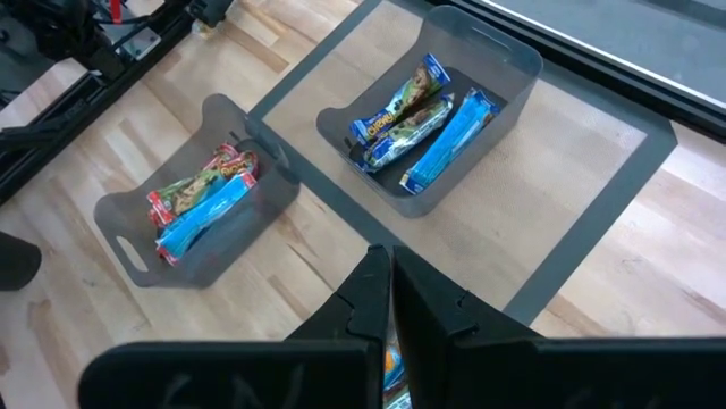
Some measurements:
is the blue-wrapper bin at (447, 108) closer than 0.2 m to the camera

No.

Depth comparison between the spot at (643, 48) and the spot at (266, 314): which is farther?

The spot at (643, 48).

I'd like to know the distance between the blue-wrapper bin at (447, 108) and the spot at (589, 139). A rough figure will do.

Roughly 0.15 m.

i need the depth for the spot at (364, 247)
A rough figure will do.

Roughly 0.40 m.

